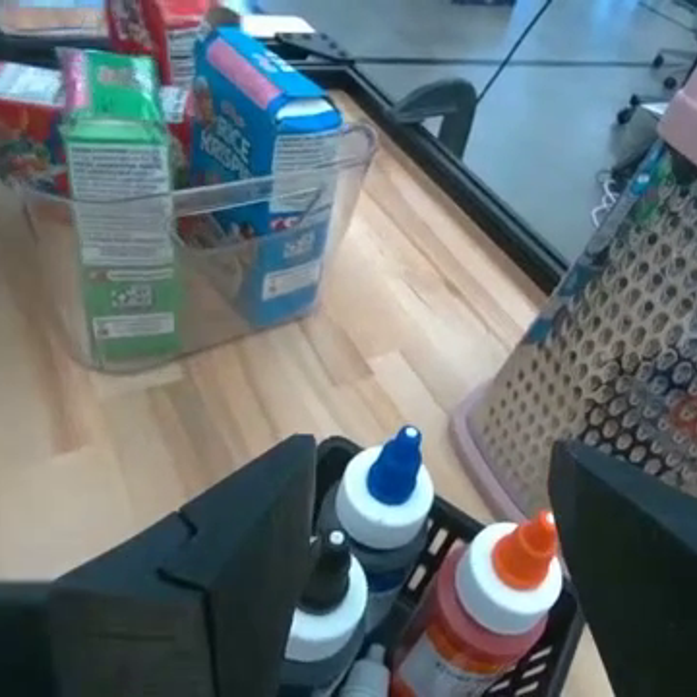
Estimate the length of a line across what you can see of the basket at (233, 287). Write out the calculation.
Actual size ≈ 14.5 cm
Edge pixels: (42, 282), (346, 230)
Size in the image = √((346 - 42)² + (282 - 230)²) = 308 px
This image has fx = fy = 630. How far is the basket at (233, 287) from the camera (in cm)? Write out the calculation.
Depth = focal length · actual size / size in the image = 630 · 14.5 / 308 = 29.7 cm
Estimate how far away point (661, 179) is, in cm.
21.3
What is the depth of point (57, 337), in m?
0.32
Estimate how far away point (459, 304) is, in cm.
41.1
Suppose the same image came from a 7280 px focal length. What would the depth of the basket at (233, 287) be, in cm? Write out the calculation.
Depth = focal length · actual size / size in the image = 7280 · 14.5 / 308 = 342.7 cm
